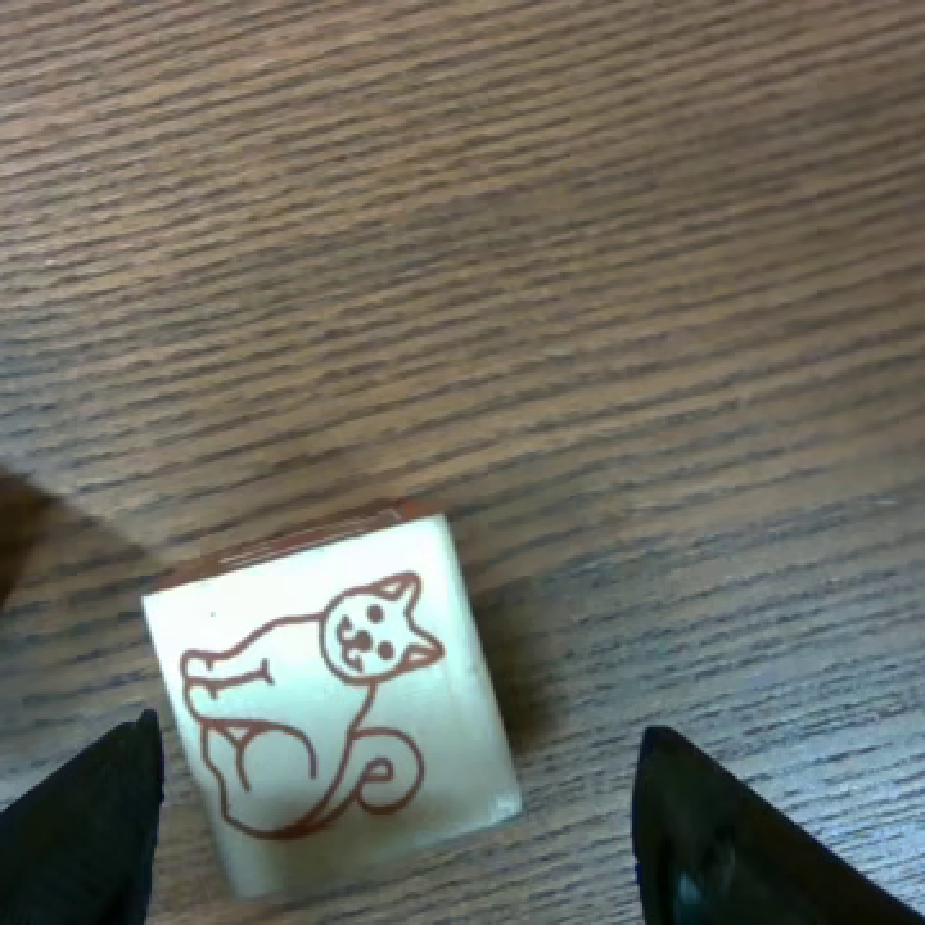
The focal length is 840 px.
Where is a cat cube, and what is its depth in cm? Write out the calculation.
Pixel: (312, 628)
Edges: (184, 744), (481, 654)
Apparent size = √((481 - 184)² + (744 - 654)²) = 310 px
Actual size ≈ 2.8 cm
Depth = focal length · actual size / apparent size = 840 · 2.8 / 310 = 7.6 cm
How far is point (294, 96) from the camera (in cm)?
10.9
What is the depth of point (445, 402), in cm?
11.1
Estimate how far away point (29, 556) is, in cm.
10.7
